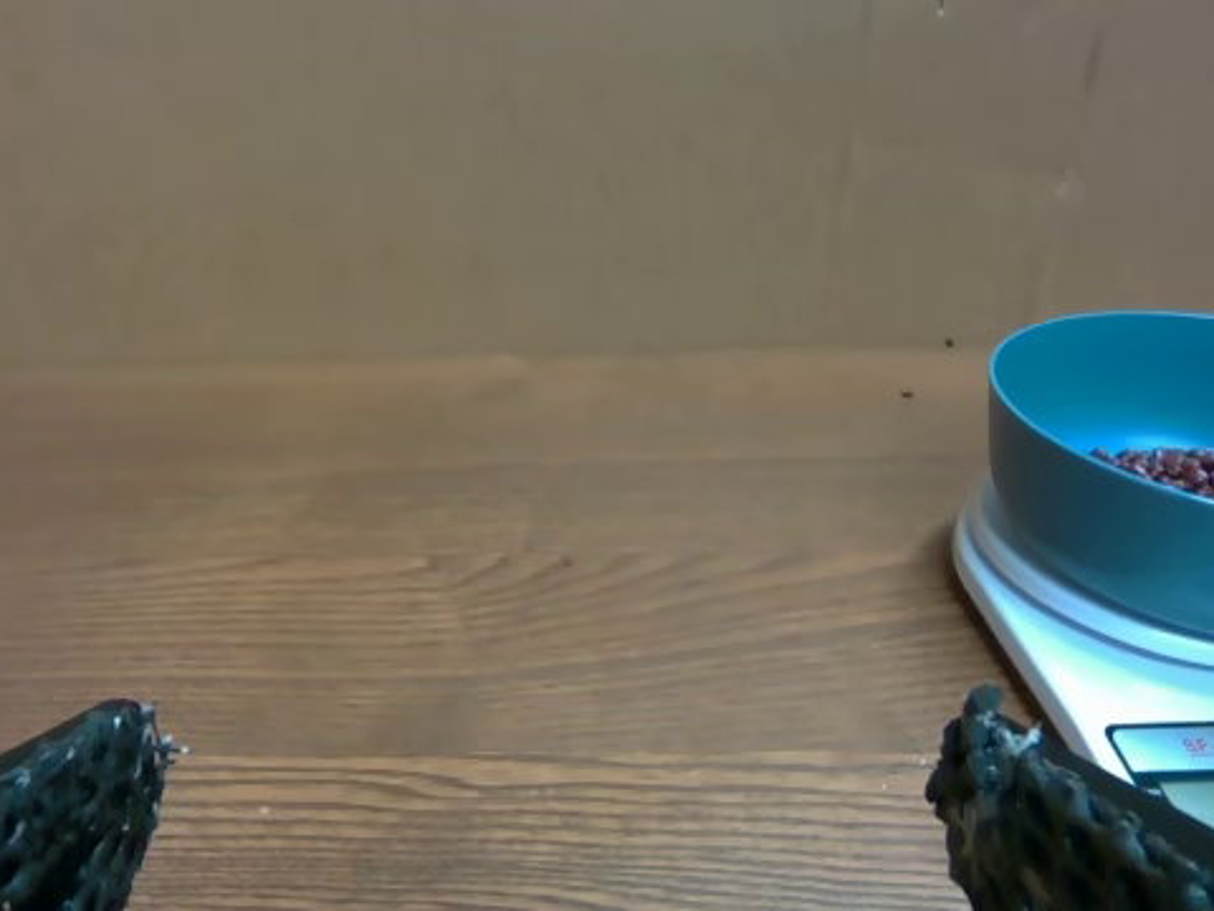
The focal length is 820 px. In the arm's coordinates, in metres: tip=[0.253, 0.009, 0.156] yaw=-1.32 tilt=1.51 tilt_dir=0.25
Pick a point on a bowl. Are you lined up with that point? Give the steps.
Bowl: pixel (1141, 378)
Where the gripper would land if lowered vertically: below the image
Offset right in the image ≈ 0.261 m
Offset up in the image ≈ 0.273 m
Image right, in the arm's axes = (cos(yaw), sin(yaw)) = (cos(-1.32), sin(-1.32)) = (0.248, -0.969)
Image up, in the arm's axes = (-sin(yaw), cos(yaw)) = (0.969, 0.248)
Move = offset right * image right + offset up * image up = 0.261 * (0.248, -0.969) + 0.273 * (0.969, 0.248) = (0.329, -0.185) m
New position = tip + move = (0.253, 0.009) + (0.329, -0.185) = (0.582, -0.176) m
Length of the move = sqrt(0.329^2 + (-0.185)^2) = 0.377 m
Lined up (within 0.02 m)? 0.377 >= 0.02, so no
